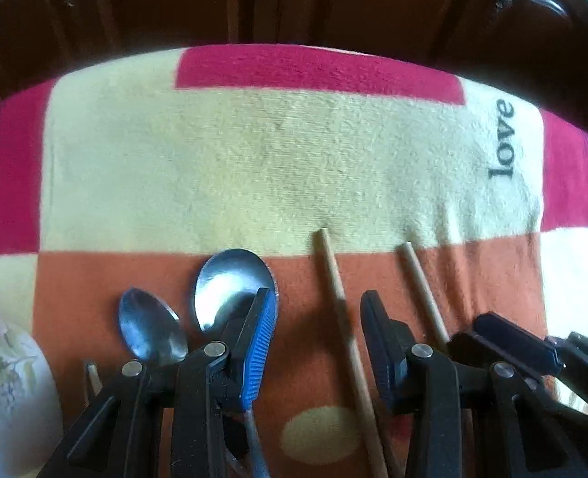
The surface at 519,216 lies at roughly 0.146 m from the camera.
The estimated distance from the surface at 388,133 to the surface at 336,264 is 0.073 m.
The photo places the surface at 340,124 at a depth of 0.130 m.
Seen from the camera, the surface at 150,25 lies at a depth of 0.370 m.
